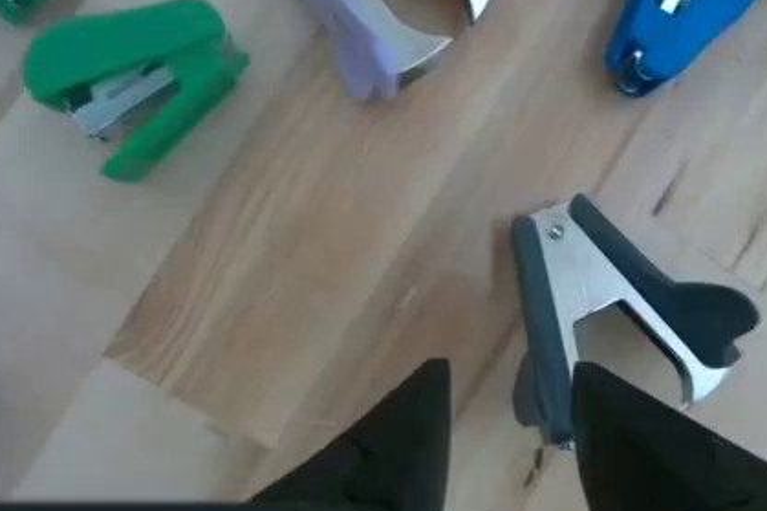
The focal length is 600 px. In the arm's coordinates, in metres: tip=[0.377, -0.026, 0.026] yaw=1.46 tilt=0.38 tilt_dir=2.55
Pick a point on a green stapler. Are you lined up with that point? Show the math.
Green stapler: at (136, 68)
Where the gripper would land: (473, 355)
Offset right in the picture ≈ -0.072 m
Offset up in the picture ≈ 0.060 m
Picture right, in the arm's axes = (cos(yaw), sin(yaw)) = (cos(1.46), sin(1.46)) = (0.111, 0.994)
Picture up, in the arm's axes = (-sin(yaw), cos(yaw)) = (-0.994, 0.111)
Move = offset right × picture right + offset up × picture up = -0.072 × (0.111, 0.994) + 0.060 × (-0.994, 0.111) = (-0.068, -0.065) m
New position = tip + move = (0.377, -0.026) + (-0.068, -0.065) = (0.309, -0.091) m
Distance to move = √((-0.068)² + (-0.065)²) = 0.094 m
Lined up (within 0.02 m)? 0.094 ≥ 0.02, so no
